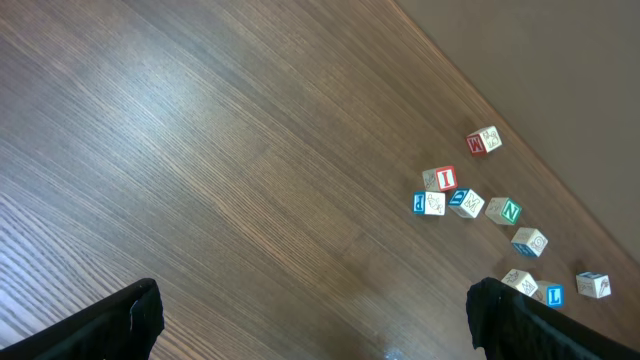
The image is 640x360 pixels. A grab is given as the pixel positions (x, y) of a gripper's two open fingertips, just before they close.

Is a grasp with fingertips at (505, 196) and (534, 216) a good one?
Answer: No

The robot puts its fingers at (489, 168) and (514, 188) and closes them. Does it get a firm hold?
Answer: No

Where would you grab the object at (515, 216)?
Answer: [[486, 221], [499, 193]]

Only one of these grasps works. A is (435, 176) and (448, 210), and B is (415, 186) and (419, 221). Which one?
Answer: B

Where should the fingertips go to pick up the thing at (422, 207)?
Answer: [[414, 187], [430, 221]]

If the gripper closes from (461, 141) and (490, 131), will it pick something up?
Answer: Yes

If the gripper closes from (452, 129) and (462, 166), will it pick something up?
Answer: No

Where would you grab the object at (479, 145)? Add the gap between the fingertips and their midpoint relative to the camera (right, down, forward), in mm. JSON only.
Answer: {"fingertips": [[472, 119], [484, 165]], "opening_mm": 72, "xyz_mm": [236, -58, 485]}

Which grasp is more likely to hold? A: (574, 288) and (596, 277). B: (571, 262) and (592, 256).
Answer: A

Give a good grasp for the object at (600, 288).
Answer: [[579, 263], [591, 301]]

